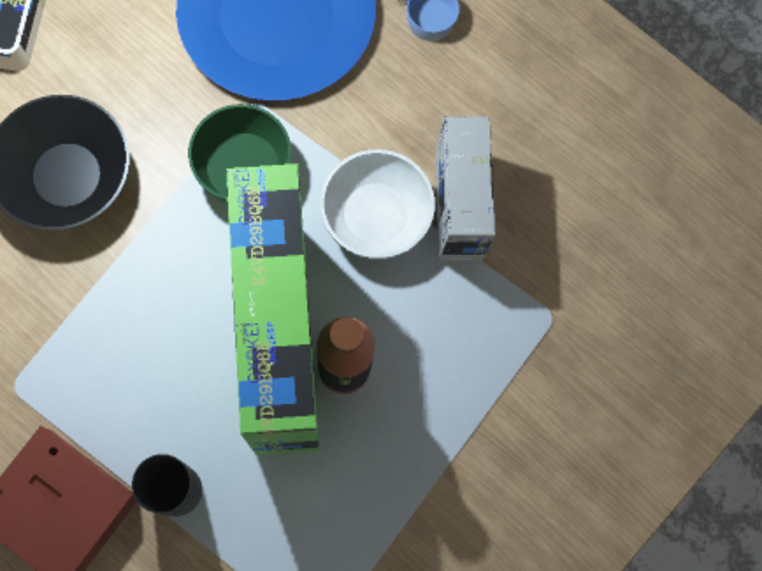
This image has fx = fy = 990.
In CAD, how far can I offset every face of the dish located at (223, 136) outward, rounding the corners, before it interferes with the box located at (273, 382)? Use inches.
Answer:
1 inch
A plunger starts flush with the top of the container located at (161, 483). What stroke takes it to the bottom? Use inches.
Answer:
4 inches
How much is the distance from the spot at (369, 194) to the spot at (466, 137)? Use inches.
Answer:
5 inches
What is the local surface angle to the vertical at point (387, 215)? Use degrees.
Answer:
90 degrees
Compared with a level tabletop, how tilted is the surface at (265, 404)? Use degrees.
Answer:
0 degrees
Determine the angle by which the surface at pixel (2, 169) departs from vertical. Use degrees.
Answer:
43 degrees
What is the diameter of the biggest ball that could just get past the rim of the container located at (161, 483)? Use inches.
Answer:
2 inches
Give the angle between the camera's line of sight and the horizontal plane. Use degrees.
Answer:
74 degrees
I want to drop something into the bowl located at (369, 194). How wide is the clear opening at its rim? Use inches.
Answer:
5 inches
